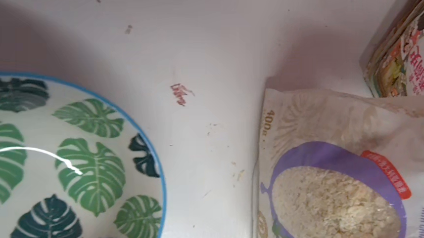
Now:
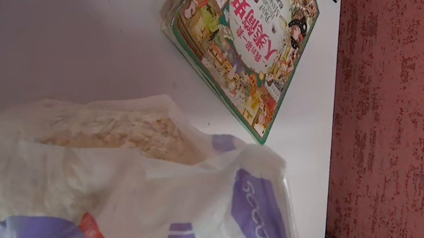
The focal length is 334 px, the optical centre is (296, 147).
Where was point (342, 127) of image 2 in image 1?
out of view
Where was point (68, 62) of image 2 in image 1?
hidden
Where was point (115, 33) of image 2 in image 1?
[339, 79]
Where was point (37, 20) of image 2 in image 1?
[305, 71]
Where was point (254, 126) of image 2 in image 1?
hidden
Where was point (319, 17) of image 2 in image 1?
out of view
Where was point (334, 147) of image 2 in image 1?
out of view
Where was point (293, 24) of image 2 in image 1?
out of view
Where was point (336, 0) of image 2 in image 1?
out of view
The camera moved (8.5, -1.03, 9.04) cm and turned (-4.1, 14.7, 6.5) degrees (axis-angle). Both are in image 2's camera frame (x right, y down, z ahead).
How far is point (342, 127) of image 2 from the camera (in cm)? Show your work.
Match in image 1: out of view, so can't triangulate
Estimated depth ≈ 66.4 cm
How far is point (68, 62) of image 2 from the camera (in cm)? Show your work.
Match in image 1: hidden, so can't triangulate
Estimated depth ≈ 23.1 cm
